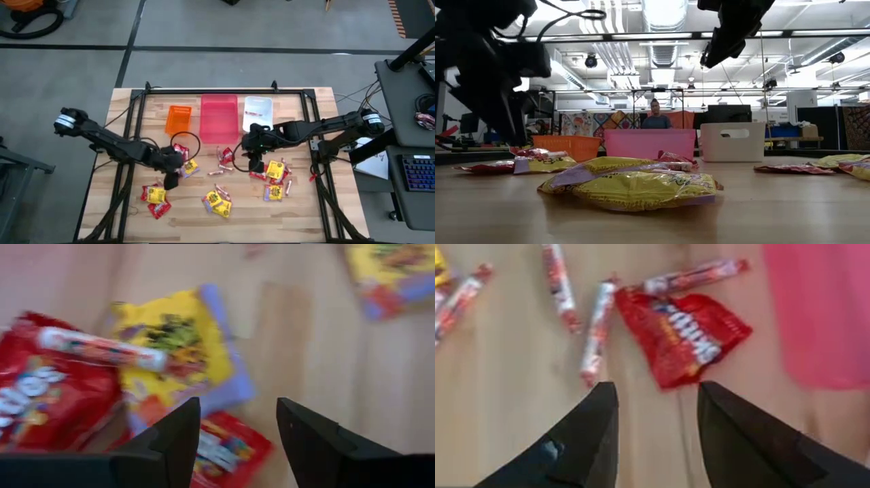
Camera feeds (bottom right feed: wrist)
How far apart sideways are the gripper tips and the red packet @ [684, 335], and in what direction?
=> right: 2.4 cm
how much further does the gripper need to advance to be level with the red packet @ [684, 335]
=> about 14.9 cm
